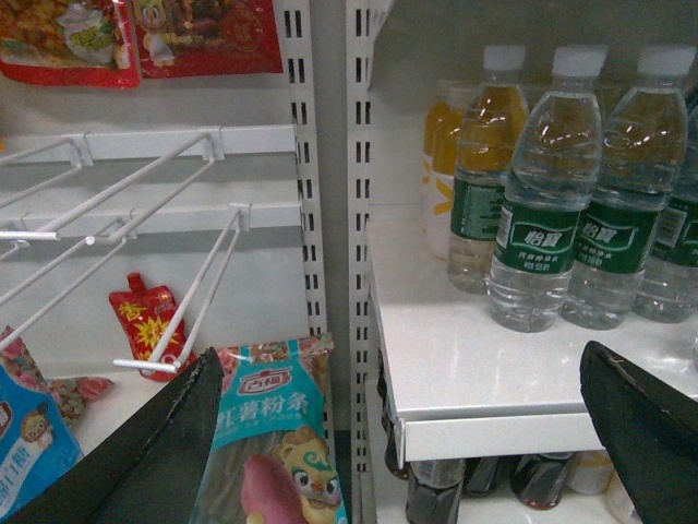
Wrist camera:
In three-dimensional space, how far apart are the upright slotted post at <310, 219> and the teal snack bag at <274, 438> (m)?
0.288m
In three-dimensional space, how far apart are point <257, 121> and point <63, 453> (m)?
0.415m
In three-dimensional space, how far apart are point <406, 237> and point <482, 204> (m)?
0.175m
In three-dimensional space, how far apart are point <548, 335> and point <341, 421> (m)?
0.506m
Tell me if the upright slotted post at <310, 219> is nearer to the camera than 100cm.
yes
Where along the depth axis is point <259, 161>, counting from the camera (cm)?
55.0cm
